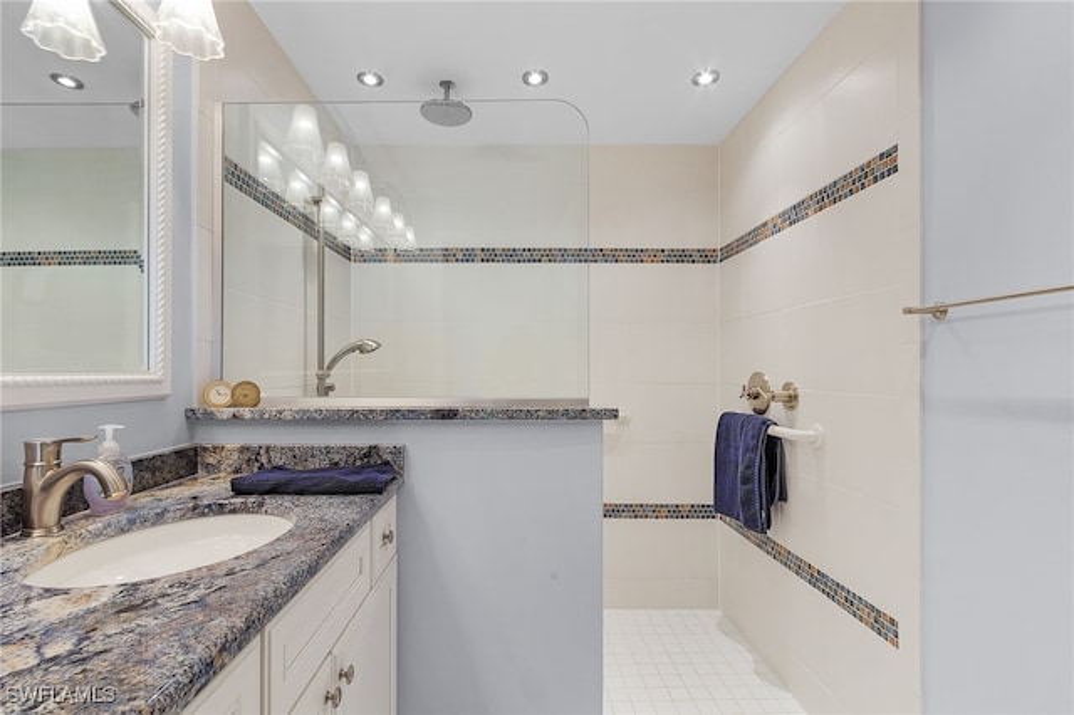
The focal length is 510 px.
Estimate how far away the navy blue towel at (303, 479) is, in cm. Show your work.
Opposite edges: (230, 484), (397, 477)
Physical span: about 39.9 cm
Span in the image = sqrt((397 - 230)^2 + (484 - 477)^2) = 167 px
Depth = focal length * physical span / span in the image = 510 * 39.9 / 167 = 121.9 cm
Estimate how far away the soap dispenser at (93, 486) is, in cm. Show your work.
Opposite edges: (107, 423), (107, 514)
Physical span: about 17.8 cm
Span in the image = 514 - 423 = 91 px
Depth = focal length * physical span / span in the image = 510 * 17.8 / 91 = 99.8 cm
